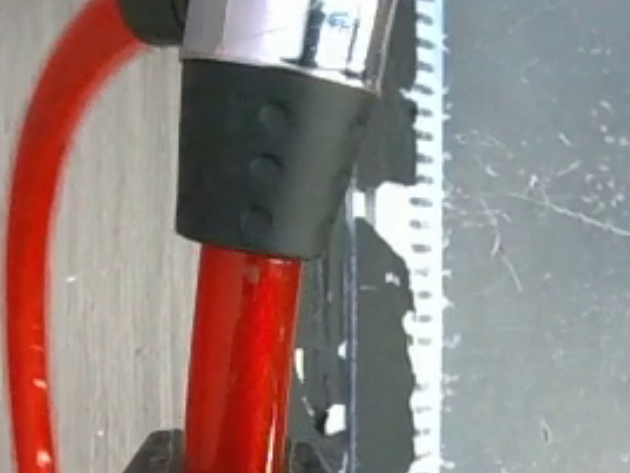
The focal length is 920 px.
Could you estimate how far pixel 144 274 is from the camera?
13.27 inches

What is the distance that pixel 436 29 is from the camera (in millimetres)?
467

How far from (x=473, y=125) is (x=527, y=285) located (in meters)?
0.09

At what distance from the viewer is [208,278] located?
0.12 metres

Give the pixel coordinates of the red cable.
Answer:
[240, 349]

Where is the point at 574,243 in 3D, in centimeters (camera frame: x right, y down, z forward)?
(14.8, 0.5, 54.8)

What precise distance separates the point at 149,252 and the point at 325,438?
12.1 cm

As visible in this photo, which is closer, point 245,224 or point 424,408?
point 245,224

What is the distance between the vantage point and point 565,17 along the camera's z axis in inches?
21.75

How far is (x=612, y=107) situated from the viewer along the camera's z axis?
0.59 metres

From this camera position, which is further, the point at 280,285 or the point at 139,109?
the point at 139,109

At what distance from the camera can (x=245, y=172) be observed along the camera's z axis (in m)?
0.11

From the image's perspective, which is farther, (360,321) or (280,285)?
(360,321)

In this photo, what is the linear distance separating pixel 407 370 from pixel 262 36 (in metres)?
0.35

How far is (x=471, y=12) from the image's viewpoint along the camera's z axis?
0.49 metres

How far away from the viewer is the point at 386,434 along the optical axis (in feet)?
1.39

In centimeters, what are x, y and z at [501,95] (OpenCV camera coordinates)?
(9.7, -7.2, 50.5)

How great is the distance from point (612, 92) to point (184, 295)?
34.7cm
